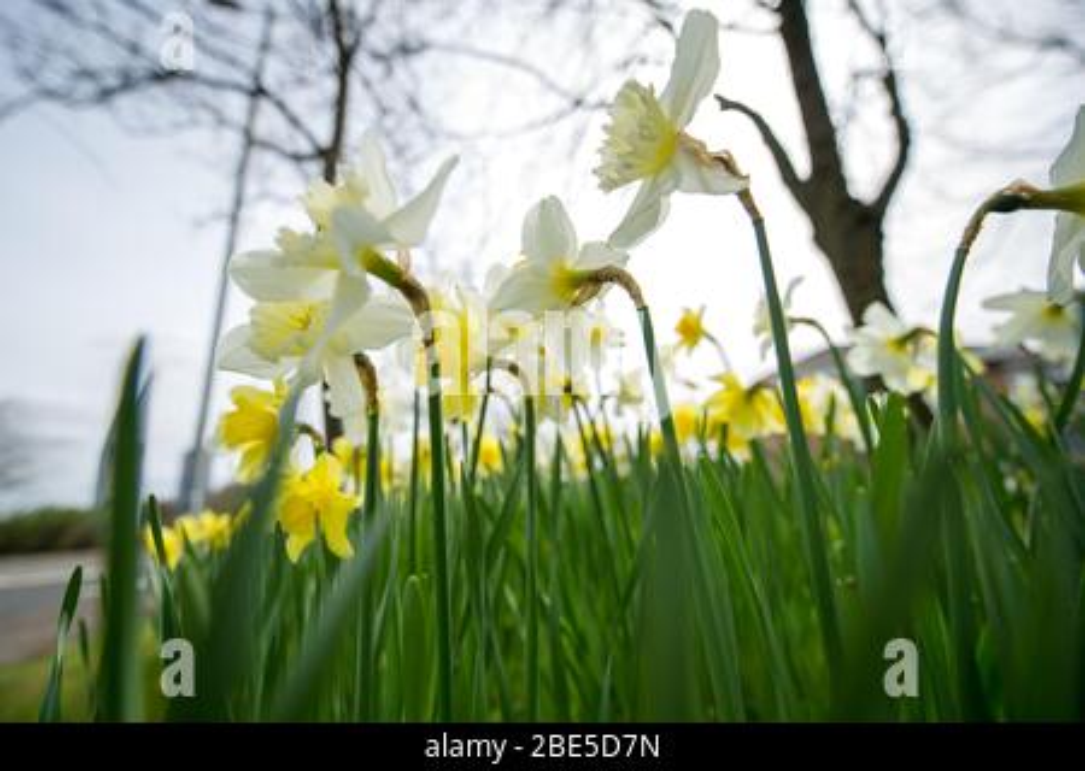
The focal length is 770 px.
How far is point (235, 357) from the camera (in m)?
0.329
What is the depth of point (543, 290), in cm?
34.5
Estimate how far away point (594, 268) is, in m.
0.345
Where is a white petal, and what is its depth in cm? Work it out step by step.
Location: (693, 66)
Edge pixels: (678, 126), (705, 10)
Span in pixels = √((705 - 678)² + (126 - 10)²) = 119 px
Actual span ≈ 4.7 cm
Distance = focal length × actual span / span in pixels = 770 × 4.7 / 119 = 30.4 cm
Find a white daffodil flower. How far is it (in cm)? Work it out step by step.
Location: (664, 136)
Edge pixels: (630, 246), (702, 10)
Span in pixels = √((702 - 630)² + (246 - 10)²) = 247 px
Actual span ≈ 10.2 cm
Distance = focal length × actual span / span in pixels = 770 × 10.2 / 247 = 31.8 cm
